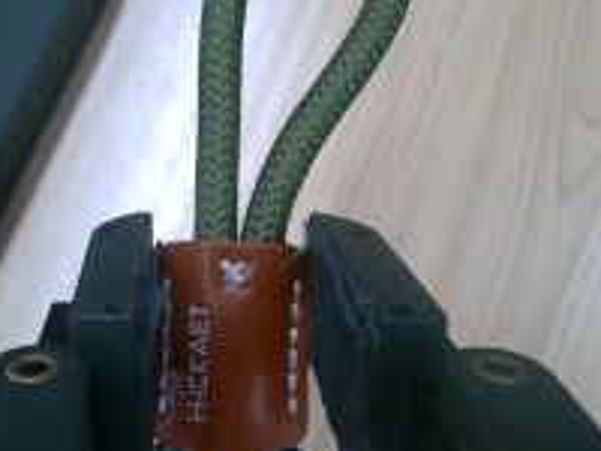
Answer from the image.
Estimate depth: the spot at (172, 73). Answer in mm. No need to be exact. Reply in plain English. The spot at (172, 73) is at a depth of 248 mm.
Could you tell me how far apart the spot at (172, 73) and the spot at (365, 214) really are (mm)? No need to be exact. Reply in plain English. Measured in 3D, the distance from the spot at (172, 73) to the spot at (365, 214) is 89 mm.
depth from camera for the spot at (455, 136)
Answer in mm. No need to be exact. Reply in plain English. In camera coordinates, the spot at (455, 136) has a depth of 251 mm.
